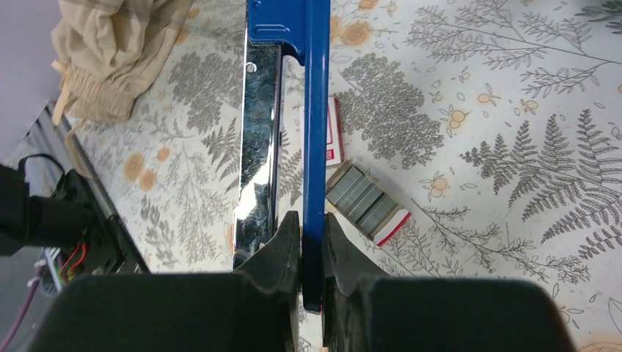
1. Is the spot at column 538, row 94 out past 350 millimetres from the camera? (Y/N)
N
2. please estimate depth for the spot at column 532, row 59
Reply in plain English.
Relative to the camera, the spot at column 532, row 59 sits at a depth of 251 millimetres.
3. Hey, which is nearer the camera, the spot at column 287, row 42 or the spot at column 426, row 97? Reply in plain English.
In the comparison between the spot at column 287, row 42 and the spot at column 426, row 97, the closer to the camera is the spot at column 287, row 42.
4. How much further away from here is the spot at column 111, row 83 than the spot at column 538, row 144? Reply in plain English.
The range offset of the spot at column 111, row 83 beyond the spot at column 538, row 144 is 212 millimetres.
